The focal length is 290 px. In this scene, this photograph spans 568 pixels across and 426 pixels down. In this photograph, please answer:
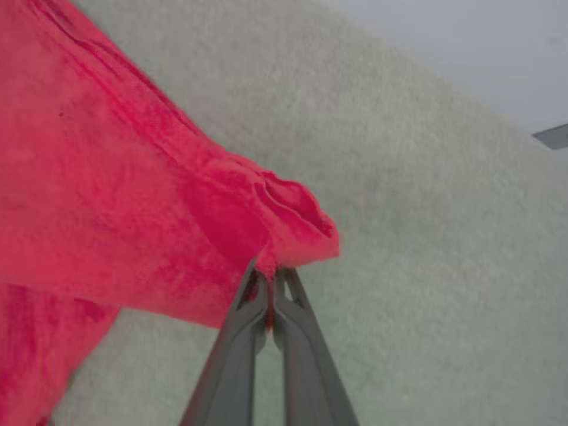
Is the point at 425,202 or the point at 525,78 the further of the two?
the point at 525,78

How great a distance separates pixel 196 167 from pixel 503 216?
0.707 feet

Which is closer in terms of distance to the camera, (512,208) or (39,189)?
(39,189)

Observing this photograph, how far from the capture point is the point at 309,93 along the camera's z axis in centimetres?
18.8

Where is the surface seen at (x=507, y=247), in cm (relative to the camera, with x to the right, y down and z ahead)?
(15.9, 2.4, 21.8)

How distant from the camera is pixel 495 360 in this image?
0.690 feet

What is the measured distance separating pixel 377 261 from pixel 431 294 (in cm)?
4.5

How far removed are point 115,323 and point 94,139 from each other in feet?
0.328

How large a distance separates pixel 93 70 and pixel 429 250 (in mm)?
224

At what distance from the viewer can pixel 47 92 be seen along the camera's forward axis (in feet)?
0.439

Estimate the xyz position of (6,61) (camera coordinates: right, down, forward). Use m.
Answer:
(-0.136, -0.075, 0.128)

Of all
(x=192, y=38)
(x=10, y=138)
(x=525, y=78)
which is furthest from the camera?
(x=525, y=78)

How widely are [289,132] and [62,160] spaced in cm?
12.4

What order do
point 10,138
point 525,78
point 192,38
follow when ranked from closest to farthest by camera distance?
point 10,138, point 192,38, point 525,78

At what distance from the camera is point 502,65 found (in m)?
0.299

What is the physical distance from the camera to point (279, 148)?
180 mm

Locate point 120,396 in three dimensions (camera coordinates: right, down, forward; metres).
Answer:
(-0.091, 0.102, 0.154)

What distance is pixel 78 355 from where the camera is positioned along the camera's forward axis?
0.454 feet

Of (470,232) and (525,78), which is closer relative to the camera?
(470,232)

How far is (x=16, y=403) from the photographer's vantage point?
128 millimetres

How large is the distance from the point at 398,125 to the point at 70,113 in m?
0.194

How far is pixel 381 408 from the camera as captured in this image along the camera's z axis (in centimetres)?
18.6

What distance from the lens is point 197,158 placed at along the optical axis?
0.149m
